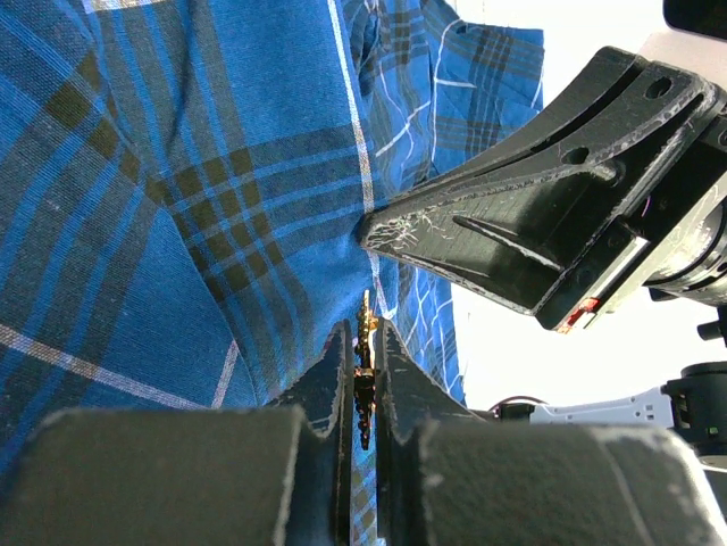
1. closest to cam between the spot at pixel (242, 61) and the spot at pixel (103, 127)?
Going with the spot at pixel (103, 127).
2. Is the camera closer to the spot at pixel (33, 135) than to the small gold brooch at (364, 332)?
yep
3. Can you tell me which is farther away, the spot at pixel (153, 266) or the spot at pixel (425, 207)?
The spot at pixel (425, 207) sits farther back.
